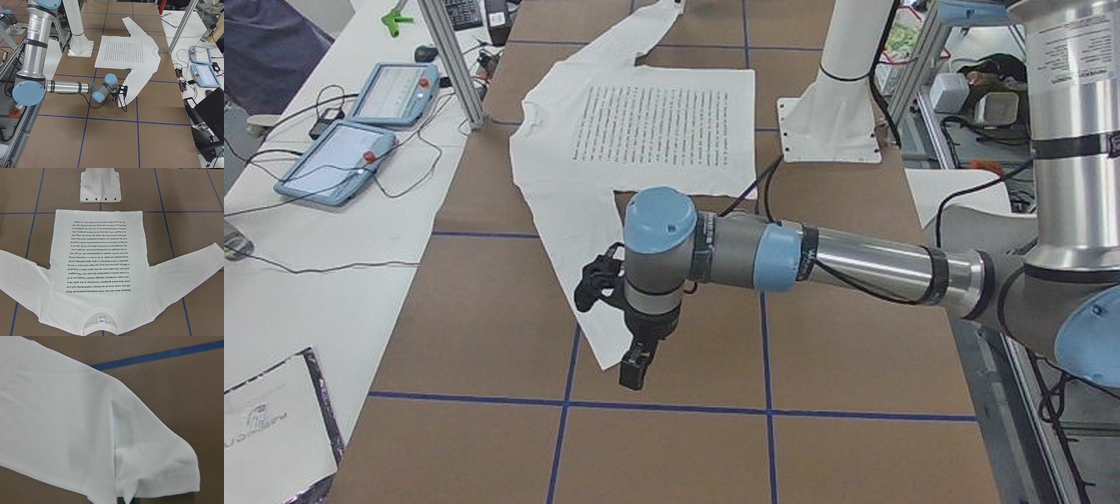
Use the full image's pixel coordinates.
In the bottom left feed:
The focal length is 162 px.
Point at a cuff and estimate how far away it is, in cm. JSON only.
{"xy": [157, 476], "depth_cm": 17.0}
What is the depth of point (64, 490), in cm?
19.9
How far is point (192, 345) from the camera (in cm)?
20.1
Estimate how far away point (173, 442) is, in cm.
17.9
